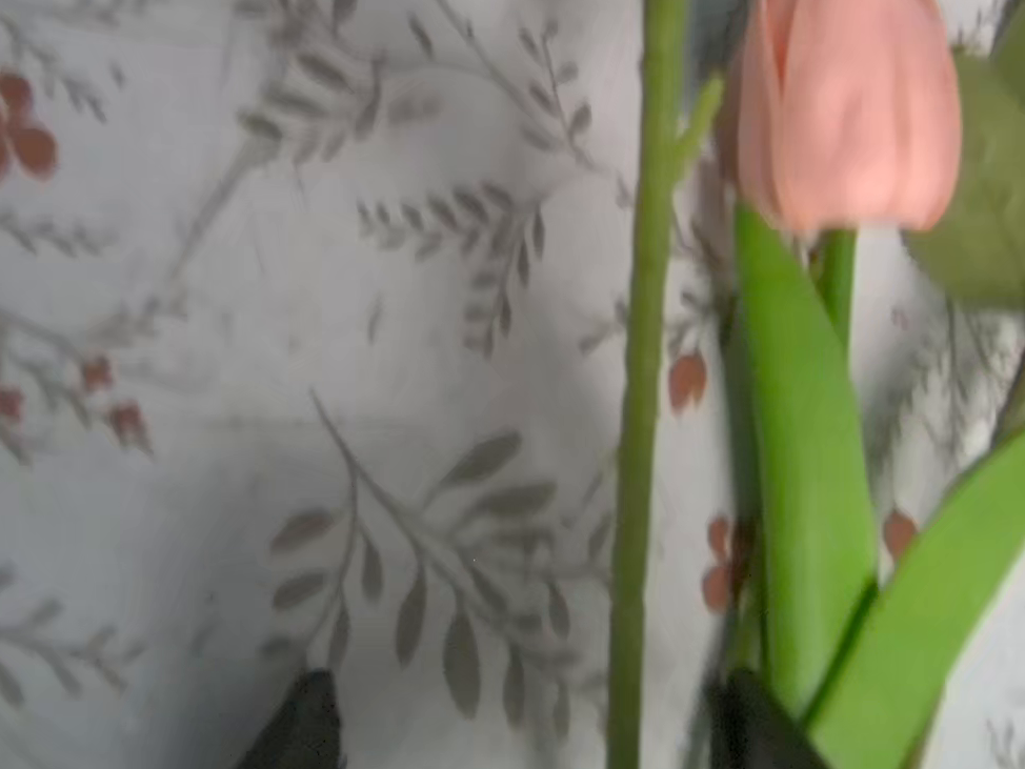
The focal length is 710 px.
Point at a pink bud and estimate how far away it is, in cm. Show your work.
Location: (843, 90)
Edge pixels: (732, 85), (954, 68)
Span in the image = sqrt((954 - 732)**2 + (85 - 68)**2) = 223 px
Actual span ~ 3.2 cm
Depth = focal length * actual span / span in the image = 710 * 3.2 / 223 = 10.2 cm
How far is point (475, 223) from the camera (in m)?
0.113
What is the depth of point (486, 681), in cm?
10.7
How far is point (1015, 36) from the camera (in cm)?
16.1
